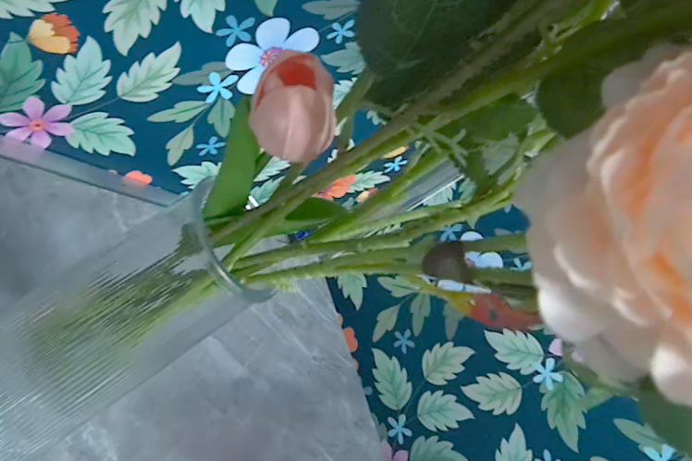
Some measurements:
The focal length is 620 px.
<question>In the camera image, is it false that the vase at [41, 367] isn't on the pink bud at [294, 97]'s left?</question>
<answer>Yes</answer>
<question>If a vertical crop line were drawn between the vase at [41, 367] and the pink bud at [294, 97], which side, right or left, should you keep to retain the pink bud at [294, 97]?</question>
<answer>Right</answer>
